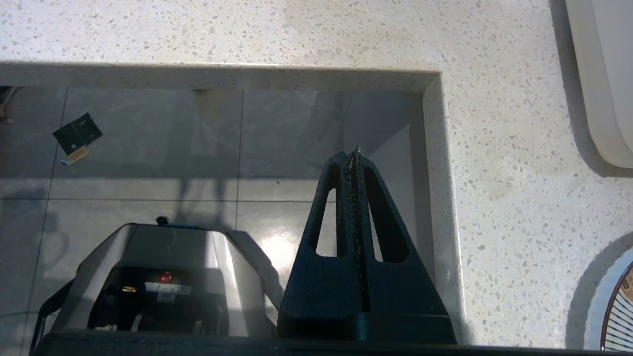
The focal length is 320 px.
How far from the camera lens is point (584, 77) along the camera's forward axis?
220 mm

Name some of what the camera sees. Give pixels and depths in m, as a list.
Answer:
- white appliance (603, 74): 0.204 m

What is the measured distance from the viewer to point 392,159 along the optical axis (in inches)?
16.98

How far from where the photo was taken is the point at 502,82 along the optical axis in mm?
240

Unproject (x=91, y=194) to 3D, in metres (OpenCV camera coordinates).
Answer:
(-0.732, 0.054, 1.025)

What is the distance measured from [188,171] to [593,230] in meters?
1.039

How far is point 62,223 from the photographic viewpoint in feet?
3.295

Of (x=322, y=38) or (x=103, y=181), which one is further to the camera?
(x=103, y=181)

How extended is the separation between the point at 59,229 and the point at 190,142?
0.486m

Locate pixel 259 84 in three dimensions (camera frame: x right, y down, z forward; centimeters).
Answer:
(-4.6, -7.3, 24.9)

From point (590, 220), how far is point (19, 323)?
136.0 centimetres

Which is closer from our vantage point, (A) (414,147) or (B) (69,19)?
(B) (69,19)

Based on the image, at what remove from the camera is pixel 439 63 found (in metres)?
0.240

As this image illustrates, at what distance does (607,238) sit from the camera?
22.1cm

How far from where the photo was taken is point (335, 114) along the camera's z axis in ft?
3.659

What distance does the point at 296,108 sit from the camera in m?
1.121

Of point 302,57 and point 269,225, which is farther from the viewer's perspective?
point 269,225

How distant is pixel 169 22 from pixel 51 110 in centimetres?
117.1
